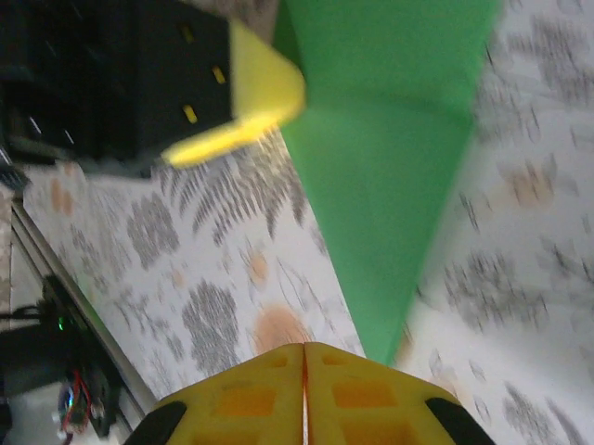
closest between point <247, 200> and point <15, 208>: point <247, 200>
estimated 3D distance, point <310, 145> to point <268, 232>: 4.7 cm
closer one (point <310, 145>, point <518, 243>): point <518, 243>
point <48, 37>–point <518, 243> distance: 14.9 cm
